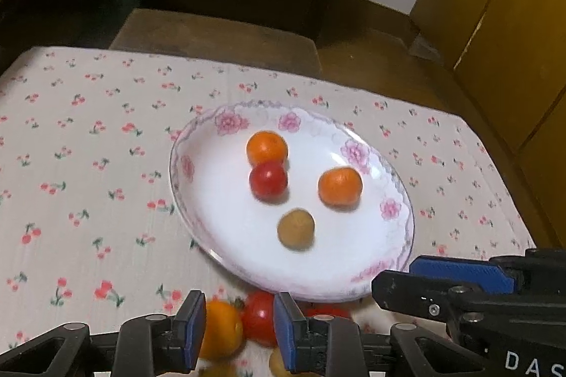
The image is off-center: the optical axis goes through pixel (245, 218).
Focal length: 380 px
Give the 3D coordinates of the brown longan relative to the camera origin, in millimeters, with the axis convention x right, y down, z forward.
(35, 10, 249)
